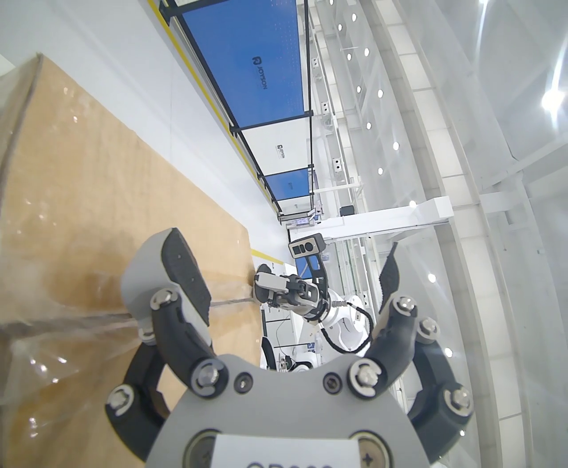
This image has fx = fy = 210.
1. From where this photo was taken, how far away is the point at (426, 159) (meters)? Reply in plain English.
About 6.82 m from the camera.
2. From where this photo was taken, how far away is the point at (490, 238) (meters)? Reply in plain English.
About 5.94 m from the camera.
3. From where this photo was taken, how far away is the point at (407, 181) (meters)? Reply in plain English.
About 7.40 m from the camera.
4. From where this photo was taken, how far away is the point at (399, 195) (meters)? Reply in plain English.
About 7.60 m from the camera.
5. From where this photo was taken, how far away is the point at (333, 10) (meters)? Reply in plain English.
About 8.10 m from the camera.
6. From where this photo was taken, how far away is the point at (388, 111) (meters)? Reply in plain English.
About 7.53 m from the camera.
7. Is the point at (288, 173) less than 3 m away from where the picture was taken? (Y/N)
N
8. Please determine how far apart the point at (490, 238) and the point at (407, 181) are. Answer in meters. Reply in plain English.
Approximately 3.02 m.
